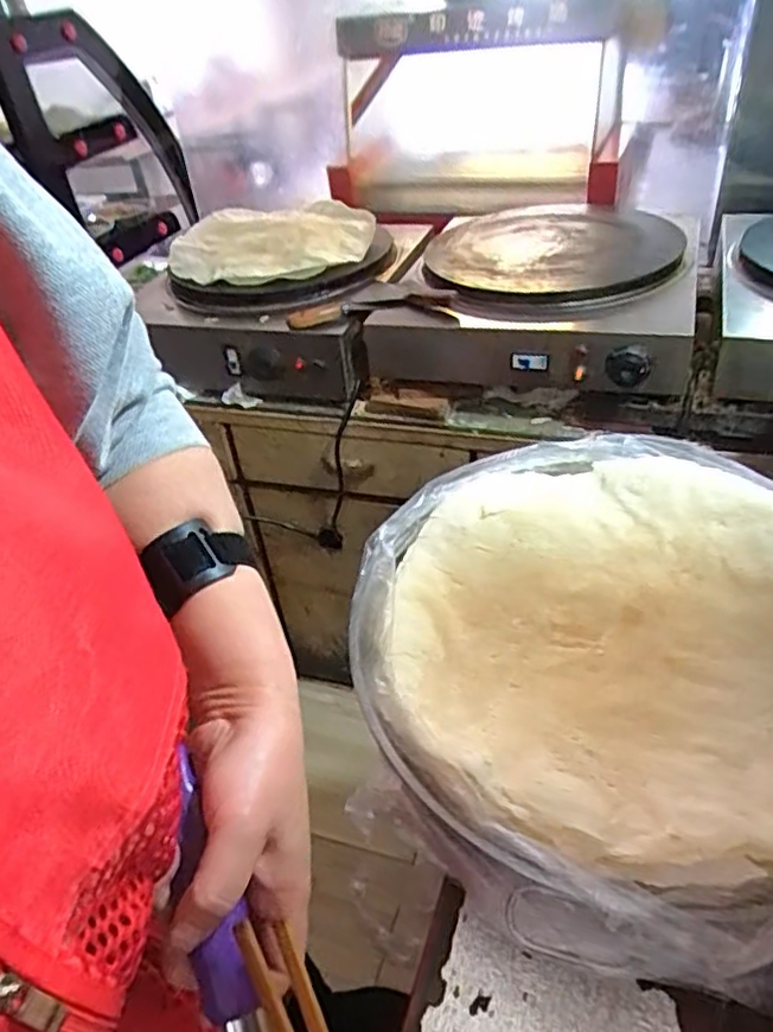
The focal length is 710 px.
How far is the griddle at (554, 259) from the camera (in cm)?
111.5
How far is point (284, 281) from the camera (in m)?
1.210
